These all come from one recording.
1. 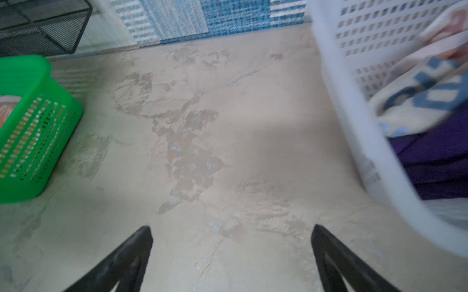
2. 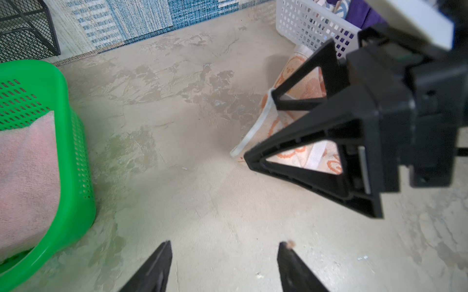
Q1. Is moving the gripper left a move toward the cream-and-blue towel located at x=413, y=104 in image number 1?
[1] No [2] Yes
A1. [1] No

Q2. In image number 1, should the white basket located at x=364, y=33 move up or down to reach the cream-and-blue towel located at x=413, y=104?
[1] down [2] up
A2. [1] down

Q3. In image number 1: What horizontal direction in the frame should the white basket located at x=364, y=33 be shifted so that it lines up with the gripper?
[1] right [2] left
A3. [2] left

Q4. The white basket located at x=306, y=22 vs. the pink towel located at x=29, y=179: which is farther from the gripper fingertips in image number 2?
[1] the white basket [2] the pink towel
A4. [1] the white basket

